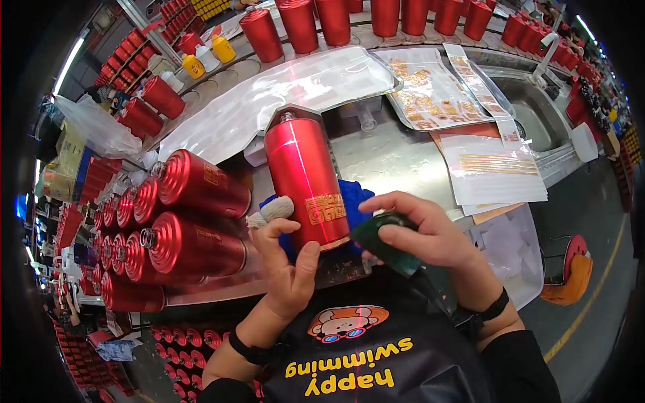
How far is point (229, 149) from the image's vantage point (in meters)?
0.342

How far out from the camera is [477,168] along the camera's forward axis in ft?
1.050

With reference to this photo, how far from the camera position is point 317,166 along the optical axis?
250 millimetres

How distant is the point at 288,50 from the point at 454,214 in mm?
600

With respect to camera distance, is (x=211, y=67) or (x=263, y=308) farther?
(x=211, y=67)

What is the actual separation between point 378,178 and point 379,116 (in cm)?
14.4

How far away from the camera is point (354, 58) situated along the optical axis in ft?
1.240

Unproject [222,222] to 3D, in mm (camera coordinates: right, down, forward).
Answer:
(-218, 20, 368)

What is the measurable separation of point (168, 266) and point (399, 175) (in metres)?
0.379

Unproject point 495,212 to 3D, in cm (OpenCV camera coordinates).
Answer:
(29.9, 0.2, 29.5)

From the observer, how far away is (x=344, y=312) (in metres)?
0.291

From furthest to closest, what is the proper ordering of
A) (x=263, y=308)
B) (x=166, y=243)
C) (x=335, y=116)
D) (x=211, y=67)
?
(x=211, y=67) > (x=335, y=116) > (x=263, y=308) > (x=166, y=243)

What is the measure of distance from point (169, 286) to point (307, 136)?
43.6cm

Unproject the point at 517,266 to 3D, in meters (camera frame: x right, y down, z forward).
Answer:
(0.963, 0.287, 0.725)

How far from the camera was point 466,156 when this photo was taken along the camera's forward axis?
333 mm

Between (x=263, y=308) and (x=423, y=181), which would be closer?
(x=263, y=308)

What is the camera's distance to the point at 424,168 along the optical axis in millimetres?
346

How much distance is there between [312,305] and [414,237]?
9.21 inches

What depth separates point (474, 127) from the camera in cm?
33.9

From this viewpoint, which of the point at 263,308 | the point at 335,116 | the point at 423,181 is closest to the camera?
the point at 263,308

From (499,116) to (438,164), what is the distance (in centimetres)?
24.1

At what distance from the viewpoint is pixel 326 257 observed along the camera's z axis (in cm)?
31.5

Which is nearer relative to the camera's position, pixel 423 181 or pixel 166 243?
pixel 166 243
